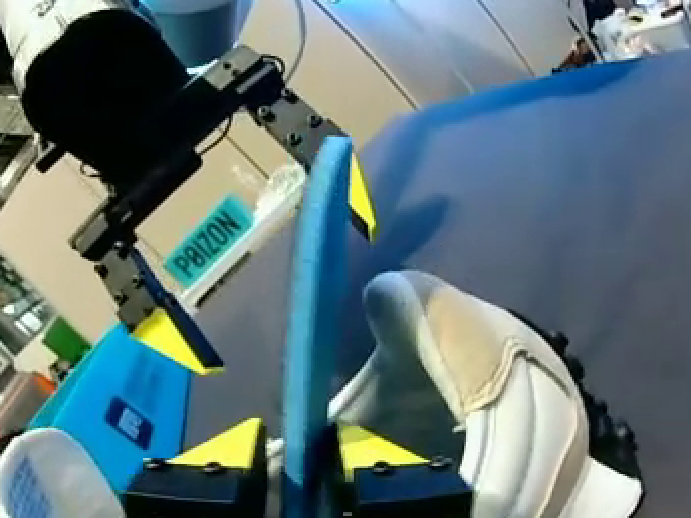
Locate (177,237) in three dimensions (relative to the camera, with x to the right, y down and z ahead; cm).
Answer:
(-86.1, -11.0, 206.9)

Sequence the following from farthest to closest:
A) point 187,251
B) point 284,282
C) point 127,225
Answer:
point 187,251
point 284,282
point 127,225

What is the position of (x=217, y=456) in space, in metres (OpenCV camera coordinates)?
(-0.030, 0.048, 0.091)

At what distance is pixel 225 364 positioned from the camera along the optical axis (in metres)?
0.54

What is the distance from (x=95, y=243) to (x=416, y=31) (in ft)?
7.47

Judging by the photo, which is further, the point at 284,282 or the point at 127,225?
the point at 284,282

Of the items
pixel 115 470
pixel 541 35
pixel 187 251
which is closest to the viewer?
pixel 115 470

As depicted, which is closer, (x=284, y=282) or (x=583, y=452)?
(x=583, y=452)

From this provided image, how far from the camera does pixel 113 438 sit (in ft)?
1.10

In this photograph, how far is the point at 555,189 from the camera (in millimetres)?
303

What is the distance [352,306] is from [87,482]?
314 mm

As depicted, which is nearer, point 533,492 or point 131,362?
point 533,492

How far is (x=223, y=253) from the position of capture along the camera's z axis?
1678 millimetres

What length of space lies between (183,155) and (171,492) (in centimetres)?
16.7

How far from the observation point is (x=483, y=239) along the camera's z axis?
0.33 meters

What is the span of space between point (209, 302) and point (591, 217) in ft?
2.70

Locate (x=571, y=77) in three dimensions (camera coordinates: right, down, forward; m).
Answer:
(0.273, -0.211, 0.419)

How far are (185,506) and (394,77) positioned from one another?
226.7 centimetres

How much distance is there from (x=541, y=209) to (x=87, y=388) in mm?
450

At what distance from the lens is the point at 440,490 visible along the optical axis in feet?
0.25

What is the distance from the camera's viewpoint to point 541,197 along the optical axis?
1.018 feet

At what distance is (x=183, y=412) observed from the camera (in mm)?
500

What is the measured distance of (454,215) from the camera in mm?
399
